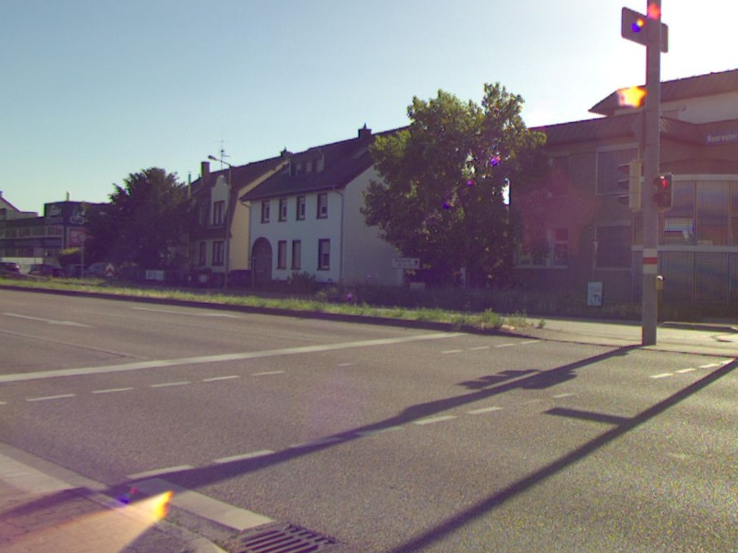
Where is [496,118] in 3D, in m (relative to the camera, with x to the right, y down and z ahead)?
(6.56, -7.87, 43.90)

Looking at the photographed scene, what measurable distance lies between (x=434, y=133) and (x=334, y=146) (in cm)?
1517

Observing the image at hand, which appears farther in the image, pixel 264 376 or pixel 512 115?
pixel 512 115

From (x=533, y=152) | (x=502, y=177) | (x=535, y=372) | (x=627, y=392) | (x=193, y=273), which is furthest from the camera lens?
(x=193, y=273)

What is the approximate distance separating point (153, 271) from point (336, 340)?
5384 centimetres

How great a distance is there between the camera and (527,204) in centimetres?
4239

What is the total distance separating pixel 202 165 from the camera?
78588 millimetres

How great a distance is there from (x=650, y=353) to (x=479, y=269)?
99.4 ft

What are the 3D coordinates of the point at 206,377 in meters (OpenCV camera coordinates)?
(-1.93, 1.16, 10.35)

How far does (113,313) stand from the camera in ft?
66.9

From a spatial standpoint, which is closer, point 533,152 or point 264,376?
point 264,376

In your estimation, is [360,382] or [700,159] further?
[700,159]

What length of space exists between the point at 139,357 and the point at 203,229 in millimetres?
59929

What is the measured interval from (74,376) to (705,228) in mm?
35080

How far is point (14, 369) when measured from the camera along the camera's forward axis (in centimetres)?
1095

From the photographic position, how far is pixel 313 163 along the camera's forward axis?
57976 mm

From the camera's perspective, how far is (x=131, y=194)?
69164mm

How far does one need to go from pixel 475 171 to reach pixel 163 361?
3131 cm

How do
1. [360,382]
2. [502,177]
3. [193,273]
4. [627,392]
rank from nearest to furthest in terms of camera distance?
[627,392], [360,382], [502,177], [193,273]

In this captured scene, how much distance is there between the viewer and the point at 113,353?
498 inches

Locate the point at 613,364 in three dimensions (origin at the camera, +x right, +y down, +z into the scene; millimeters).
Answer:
(3294, 1144, 11545)

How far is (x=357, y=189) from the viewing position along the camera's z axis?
5200 cm

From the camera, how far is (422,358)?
1222 centimetres
